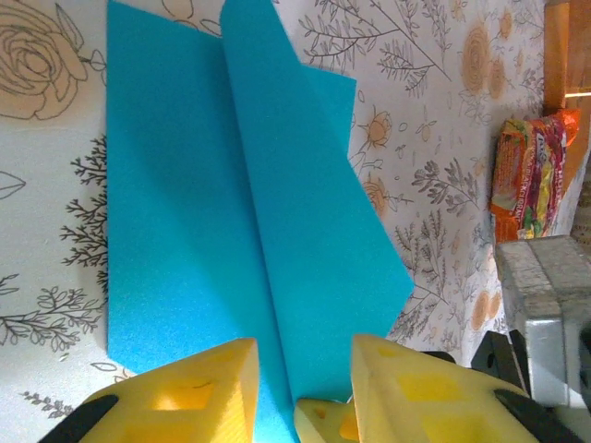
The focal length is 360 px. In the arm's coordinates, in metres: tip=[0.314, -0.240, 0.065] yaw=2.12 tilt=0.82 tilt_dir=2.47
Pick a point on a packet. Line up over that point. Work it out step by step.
Packet: at (531, 176)
Where the gripper would land: (211, 303)
Gap right in the image: about 0.270 m
Gap up in the image: about 0.028 m
Image right, in the arm's axes = (cos(yaw), sin(yaw)) = (cos(2.12), sin(2.12)) = (-0.522, 0.853)
Image up, in the arm's axes = (-sin(yaw), cos(yaw)) = (-0.853, -0.522)
Move = gap right * image right + gap up * image up = 0.270 * (-0.522, 0.853) + 0.028 * (-0.853, -0.522) = (-0.165, 0.216) m
New position = tip + move = (0.314, -0.240) + (-0.165, 0.216) = (0.149, -0.024) m
Length of the move = sqrt((-0.165)^2 + 0.216^2) = 0.272 m
Lined up before moving (within 0.02 m)? 0.272 >= 0.02, so no
